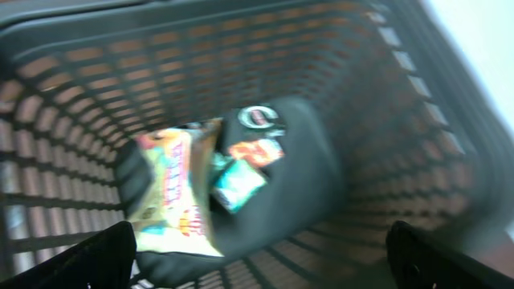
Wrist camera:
Which sideways nudge to the yellow snack packet at 173,193 is the risky one with the black pouch at 259,119 nearby, right or left from the camera's view?
(A) left
(B) right
-> (B) right
Is the gripper's right side, from the camera's view, the side facing the yellow snack packet at 173,193?
(A) yes
(B) no
-> (B) no
